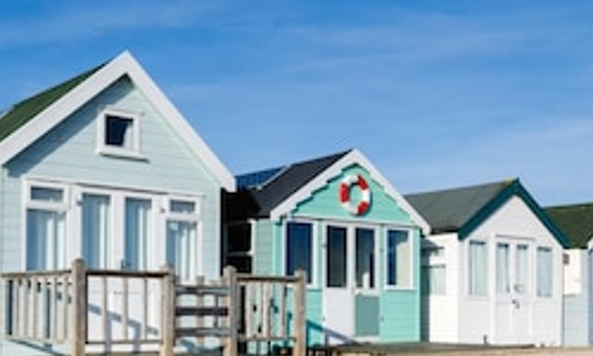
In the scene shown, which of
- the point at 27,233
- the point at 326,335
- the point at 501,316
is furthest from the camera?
the point at 501,316

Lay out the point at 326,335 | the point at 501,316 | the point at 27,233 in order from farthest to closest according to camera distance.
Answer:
the point at 501,316 → the point at 326,335 → the point at 27,233

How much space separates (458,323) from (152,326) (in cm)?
939

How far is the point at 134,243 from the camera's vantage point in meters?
18.3

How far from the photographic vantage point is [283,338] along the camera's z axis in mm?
18177

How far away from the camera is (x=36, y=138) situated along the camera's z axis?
664 inches

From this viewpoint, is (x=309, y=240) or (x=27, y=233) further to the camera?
(x=309, y=240)

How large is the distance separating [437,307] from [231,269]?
937 centimetres

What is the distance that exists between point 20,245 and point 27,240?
280mm

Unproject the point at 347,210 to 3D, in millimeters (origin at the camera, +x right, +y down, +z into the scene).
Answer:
(1023, 658, 22191)

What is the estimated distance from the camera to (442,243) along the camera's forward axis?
25.5 metres

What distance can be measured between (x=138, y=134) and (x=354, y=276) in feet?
20.1

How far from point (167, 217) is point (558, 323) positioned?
1294 cm

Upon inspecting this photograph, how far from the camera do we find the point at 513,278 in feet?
87.5

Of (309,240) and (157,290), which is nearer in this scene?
(157,290)

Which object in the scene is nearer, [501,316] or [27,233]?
[27,233]

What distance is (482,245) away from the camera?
25956mm

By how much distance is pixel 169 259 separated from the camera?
18.8m

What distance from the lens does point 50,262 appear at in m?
17.2

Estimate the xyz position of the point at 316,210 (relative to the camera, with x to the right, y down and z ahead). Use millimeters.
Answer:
(387, 641, 21568)

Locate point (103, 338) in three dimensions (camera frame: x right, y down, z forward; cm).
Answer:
(-298, 247, 1652)

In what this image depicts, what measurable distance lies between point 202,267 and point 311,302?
3191 millimetres

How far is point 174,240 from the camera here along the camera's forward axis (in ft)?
62.1
